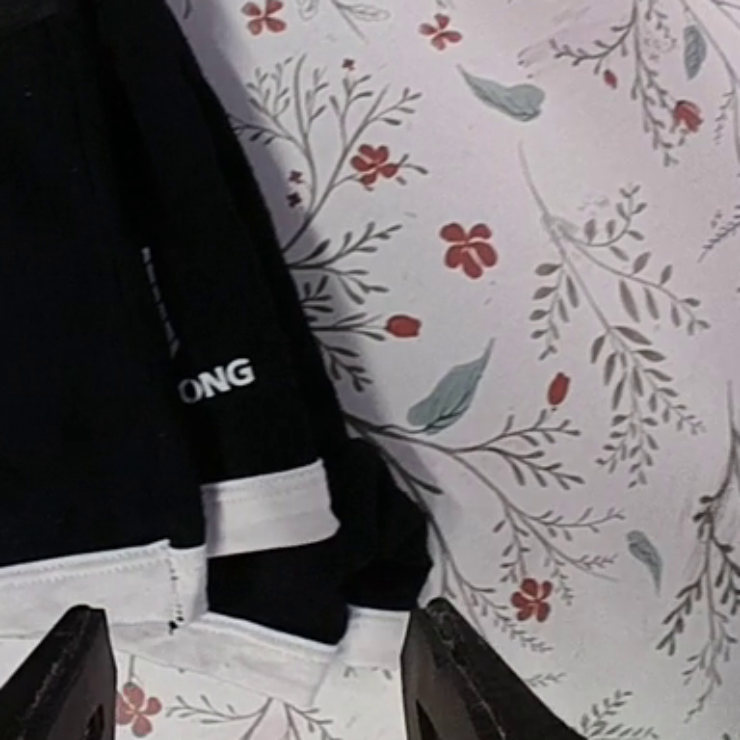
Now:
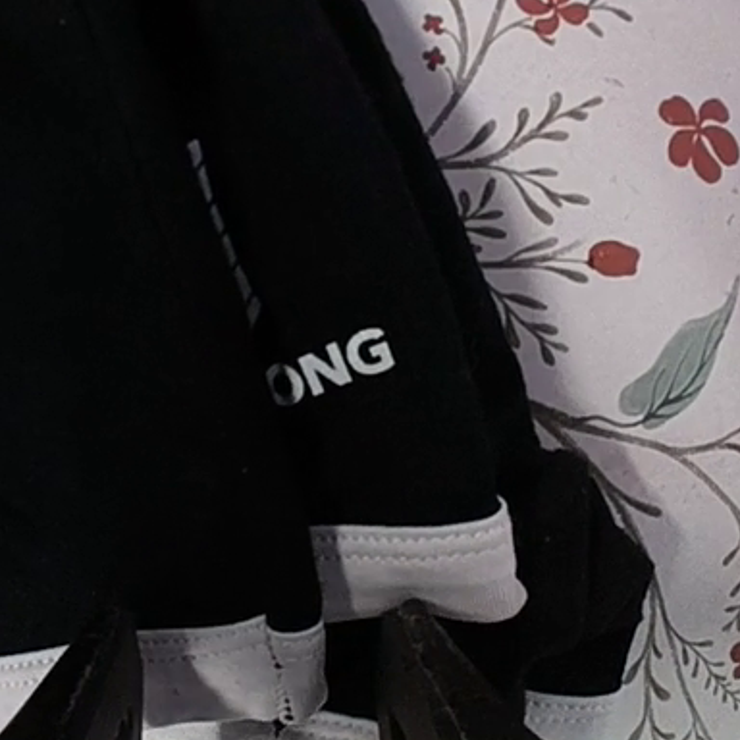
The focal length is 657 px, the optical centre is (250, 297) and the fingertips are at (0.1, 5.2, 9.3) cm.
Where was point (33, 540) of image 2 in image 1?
[30, 488]
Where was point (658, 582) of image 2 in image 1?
[445, 541]
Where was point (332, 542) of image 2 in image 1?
[214, 494]
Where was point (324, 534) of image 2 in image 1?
[209, 489]
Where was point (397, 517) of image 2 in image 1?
[255, 467]
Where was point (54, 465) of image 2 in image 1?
[50, 437]
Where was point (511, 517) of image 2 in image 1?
[325, 470]
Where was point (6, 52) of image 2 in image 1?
[34, 186]
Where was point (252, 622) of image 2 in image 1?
[159, 544]
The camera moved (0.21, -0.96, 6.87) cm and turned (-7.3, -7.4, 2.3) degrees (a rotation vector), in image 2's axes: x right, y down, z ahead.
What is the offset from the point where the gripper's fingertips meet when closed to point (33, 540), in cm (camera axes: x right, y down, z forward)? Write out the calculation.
In image 1: (30, 488)
Lens distortion: large, but it mostly cancels out here
Corrected for the turn = (30, 488) rotated by (7.3, 7.4, -2.3) degrees = (131, 402)
Disparity in y = 402 - 540 = -138 px
Pixels from centre = 402 - 297 = 105 px
Depth = (focal length × move down - pixels from centre × move ahead) / disparity = (657 × (-0.96) - 105 × 6.87) / (-138) = (-630.72 - 721.35) / (-138) = -1352.07 / (-138) = 9.8 cm
Right of the camera ≈ -3.5 cm
Down from the camera ≈ 3.9 cm
From the fingertips = (right, down, depth) - fingertips = (-3.5, 3.9, 9.8) - (0.1, 5.2, 9.3) = (-3.6, -1.3, 0.5) cm
Between the fingers? maybe
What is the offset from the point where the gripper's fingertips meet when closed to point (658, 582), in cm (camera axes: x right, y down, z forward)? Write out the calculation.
In image 1: (445, 541)
Lens distortion: too large to triangulate
Estimated depth ≈ 9.9 cm
Right of the camera ≈ 7.7 cm
Down from the camera ≈ 5.4 cm
From the fingertips = (right, down, depth) - fingertips = (7.7, 5.4, 9.9) - (0.1, 5.2, 9.3) = (7.6, 0.2, 0.6) cm
Between the fingers? no
